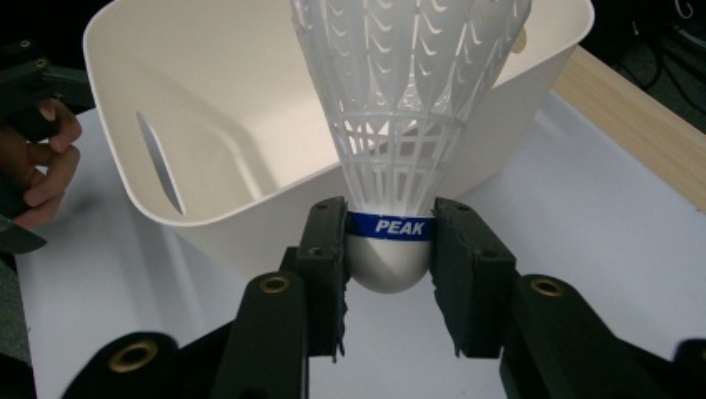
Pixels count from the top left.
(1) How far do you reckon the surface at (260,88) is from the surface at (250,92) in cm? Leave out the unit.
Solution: 0.9
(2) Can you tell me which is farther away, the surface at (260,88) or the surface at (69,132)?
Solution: surface at (260,88)
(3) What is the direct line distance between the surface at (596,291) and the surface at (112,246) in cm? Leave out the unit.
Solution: 39.5
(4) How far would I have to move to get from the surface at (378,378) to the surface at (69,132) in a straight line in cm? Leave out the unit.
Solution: 27.7
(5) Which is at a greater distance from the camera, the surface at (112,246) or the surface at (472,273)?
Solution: surface at (112,246)
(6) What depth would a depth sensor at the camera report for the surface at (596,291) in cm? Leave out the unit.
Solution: 26.5
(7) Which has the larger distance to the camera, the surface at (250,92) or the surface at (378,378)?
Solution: surface at (250,92)
